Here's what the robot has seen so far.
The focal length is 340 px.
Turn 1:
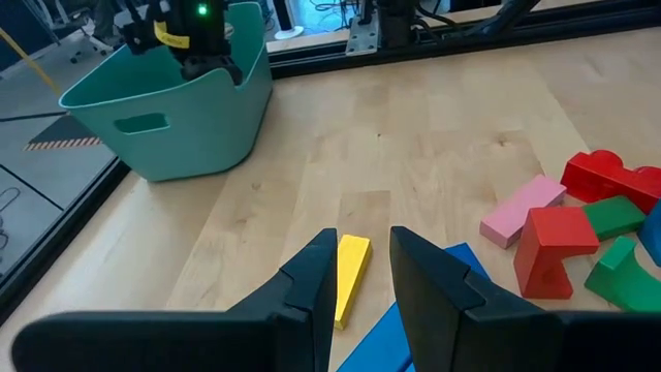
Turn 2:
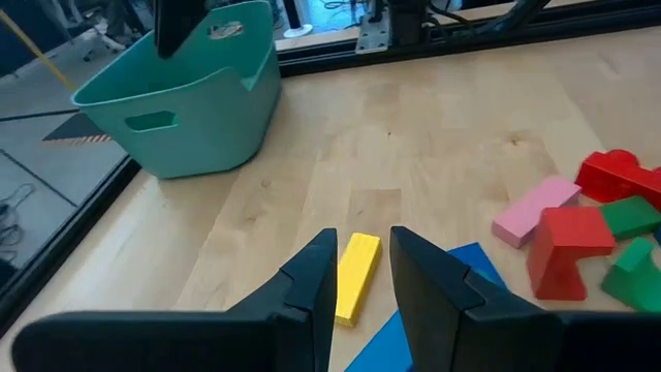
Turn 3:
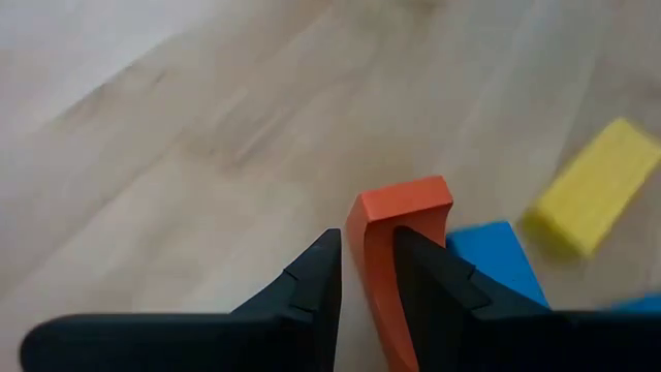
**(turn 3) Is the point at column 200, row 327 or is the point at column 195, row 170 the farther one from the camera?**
The point at column 195, row 170.

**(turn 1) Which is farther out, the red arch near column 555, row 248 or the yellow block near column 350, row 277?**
The yellow block.

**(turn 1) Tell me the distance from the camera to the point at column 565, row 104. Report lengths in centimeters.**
36.7 centimetres.

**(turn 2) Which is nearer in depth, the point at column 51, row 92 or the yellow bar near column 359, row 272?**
The yellow bar near column 359, row 272.

